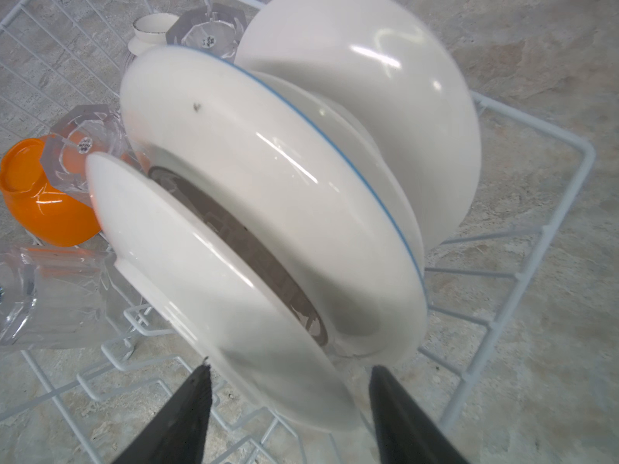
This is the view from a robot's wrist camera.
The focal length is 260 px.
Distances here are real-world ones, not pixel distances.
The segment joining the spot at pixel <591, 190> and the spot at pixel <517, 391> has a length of 7.0in.
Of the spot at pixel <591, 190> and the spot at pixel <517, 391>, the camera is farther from the spot at pixel <591, 190>.
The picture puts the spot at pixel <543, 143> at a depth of 10.4in.
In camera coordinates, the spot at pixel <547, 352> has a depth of 8.7in.
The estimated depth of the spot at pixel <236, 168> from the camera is 3.3in.
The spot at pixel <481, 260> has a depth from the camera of 9.6in.
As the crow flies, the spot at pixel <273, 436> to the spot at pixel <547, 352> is 9.1in.
